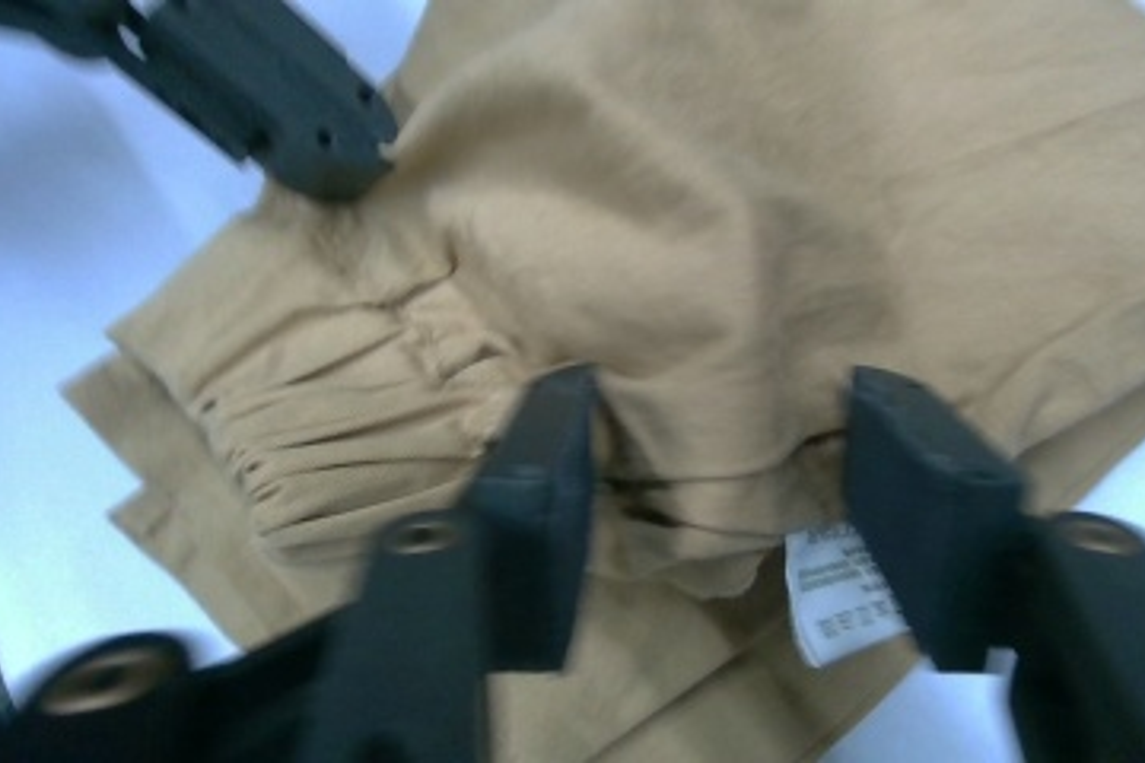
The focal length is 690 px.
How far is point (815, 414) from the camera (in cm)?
11.7
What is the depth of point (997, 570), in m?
0.074
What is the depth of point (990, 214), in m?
0.147
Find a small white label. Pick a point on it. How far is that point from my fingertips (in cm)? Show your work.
Where the fingertips would meet: pixel (717, 434), depth ≈ 11.2 cm
Small white label: pixel (841, 596), depth ≈ 10.9 cm
Ahead = object depth − fingertip depth = 10.9 − 11.2 = -0.3 cm
Right of the fingertips ≈ 1.9 cm
Down from the fingertips ≈ 2.5 cm
Straight-line distance = √(ahead² + right² + down²) = √((-0.3)² + 1.9² + 2.5²) = 3.2 cm
